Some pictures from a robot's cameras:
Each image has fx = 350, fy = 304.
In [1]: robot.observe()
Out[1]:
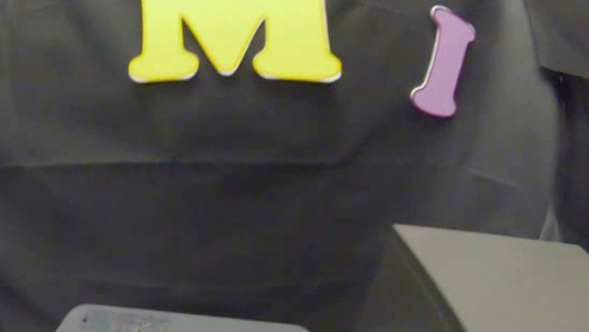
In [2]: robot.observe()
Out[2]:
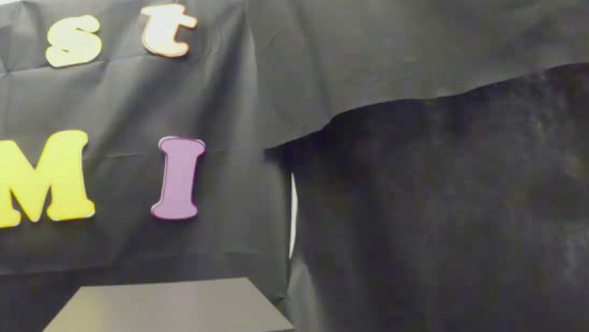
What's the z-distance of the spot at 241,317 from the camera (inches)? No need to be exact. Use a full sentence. The distance from the camera to the spot at 241,317 comes out to 19 inches.
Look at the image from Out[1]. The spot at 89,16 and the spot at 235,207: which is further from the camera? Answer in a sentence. Measured from the camera, the farther of the spot at 89,16 and the spot at 235,207 is the spot at 235,207.
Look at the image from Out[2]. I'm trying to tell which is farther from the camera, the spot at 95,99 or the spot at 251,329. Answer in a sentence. Of the spot at 95,99 and the spot at 251,329, the more remote from the camera is the spot at 95,99.
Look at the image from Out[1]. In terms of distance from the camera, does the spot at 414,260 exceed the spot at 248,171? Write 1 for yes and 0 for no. 0
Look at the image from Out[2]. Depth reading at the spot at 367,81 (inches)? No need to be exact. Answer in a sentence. Judging by eye, the spot at 367,81 is 26 inches from the camera.
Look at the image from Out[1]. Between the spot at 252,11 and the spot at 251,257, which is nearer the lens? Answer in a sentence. The spot at 251,257 and the spot at 252,11 differ in depth, and the closer of them is the spot at 252,11.
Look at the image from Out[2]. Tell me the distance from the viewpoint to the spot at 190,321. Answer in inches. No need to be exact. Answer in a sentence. Looking through the camera, the spot at 190,321 is about 18 inches away.
